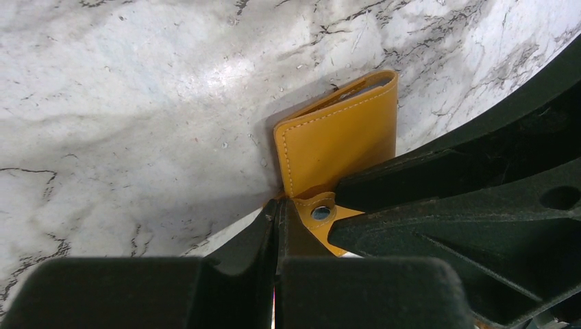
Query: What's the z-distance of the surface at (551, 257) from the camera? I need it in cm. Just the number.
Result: 10.7
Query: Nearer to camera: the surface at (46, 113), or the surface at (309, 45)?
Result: surface at (46, 113)
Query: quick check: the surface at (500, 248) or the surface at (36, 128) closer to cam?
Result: surface at (36, 128)
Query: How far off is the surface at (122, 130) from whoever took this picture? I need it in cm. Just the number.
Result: 9.9
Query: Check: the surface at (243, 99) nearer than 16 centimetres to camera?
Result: Yes.
